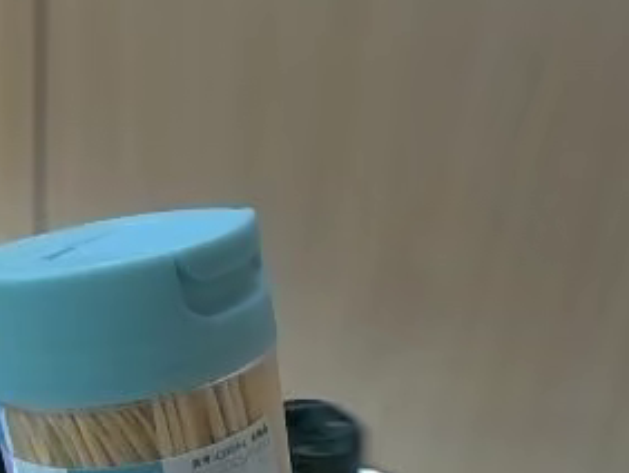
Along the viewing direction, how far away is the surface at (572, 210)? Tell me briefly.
The depth is 52.9 centimetres.
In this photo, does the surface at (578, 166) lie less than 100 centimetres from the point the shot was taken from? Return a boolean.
True
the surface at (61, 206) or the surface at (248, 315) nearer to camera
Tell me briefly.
Should be the surface at (248, 315).
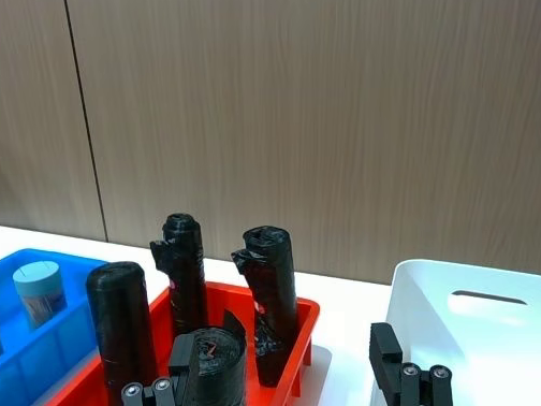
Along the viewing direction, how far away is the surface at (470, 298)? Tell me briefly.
The depth is 44.0 centimetres.
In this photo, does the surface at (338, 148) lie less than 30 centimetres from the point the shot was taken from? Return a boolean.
False
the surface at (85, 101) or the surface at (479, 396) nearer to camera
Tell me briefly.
Should be the surface at (479, 396).
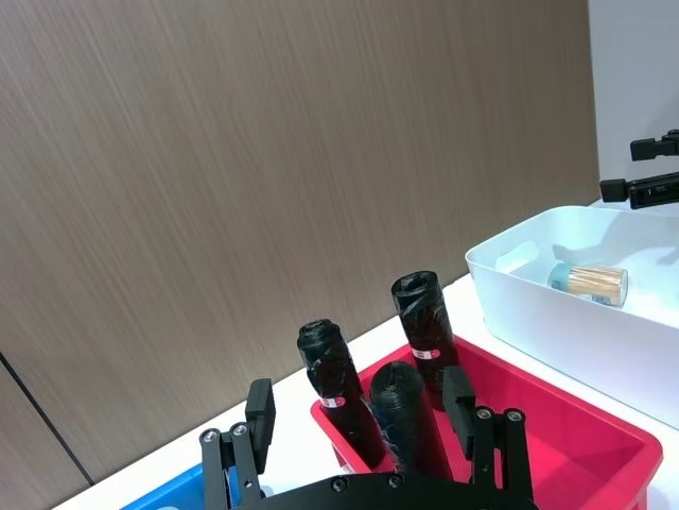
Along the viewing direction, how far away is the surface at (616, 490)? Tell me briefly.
The depth is 25.5 centimetres.
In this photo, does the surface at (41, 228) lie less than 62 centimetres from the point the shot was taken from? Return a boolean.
True
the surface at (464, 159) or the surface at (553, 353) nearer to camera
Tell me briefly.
Should be the surface at (553, 353).
